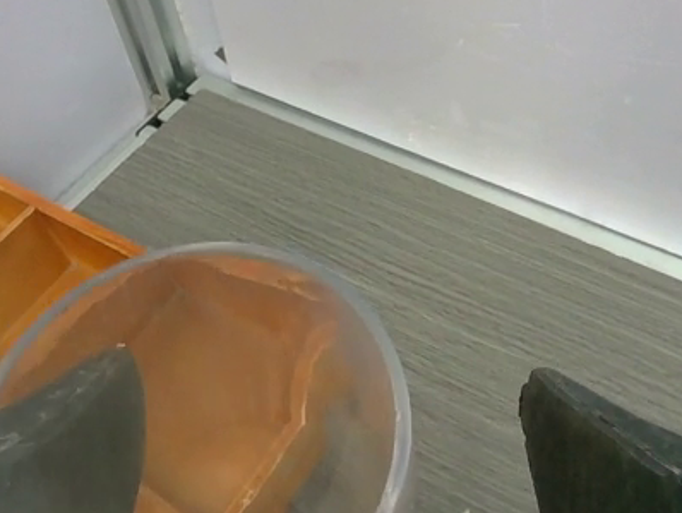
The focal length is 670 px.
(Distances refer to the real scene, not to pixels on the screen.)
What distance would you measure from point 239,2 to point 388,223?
16.2cm

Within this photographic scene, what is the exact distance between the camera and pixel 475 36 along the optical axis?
32.9 cm

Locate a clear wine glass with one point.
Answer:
[192, 472]

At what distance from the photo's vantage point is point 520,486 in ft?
0.88

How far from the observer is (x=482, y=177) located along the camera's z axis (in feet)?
1.25

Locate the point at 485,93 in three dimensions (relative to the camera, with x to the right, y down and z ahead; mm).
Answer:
(74, -83, 349)

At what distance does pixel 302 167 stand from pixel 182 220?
0.07 metres

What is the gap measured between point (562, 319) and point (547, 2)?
14.1 cm

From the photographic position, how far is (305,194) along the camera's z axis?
37.7 centimetres

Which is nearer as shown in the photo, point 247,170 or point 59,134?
point 247,170

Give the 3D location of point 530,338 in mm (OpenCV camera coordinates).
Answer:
(88, 38, 309)

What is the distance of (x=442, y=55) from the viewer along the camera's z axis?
0.35 meters

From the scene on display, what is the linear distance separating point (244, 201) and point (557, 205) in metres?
0.17

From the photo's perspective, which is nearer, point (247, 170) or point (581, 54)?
point (581, 54)

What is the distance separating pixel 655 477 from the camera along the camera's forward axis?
87mm

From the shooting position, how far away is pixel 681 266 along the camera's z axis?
328 mm

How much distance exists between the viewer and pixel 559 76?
0.32 meters

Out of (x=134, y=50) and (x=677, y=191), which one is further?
(x=134, y=50)
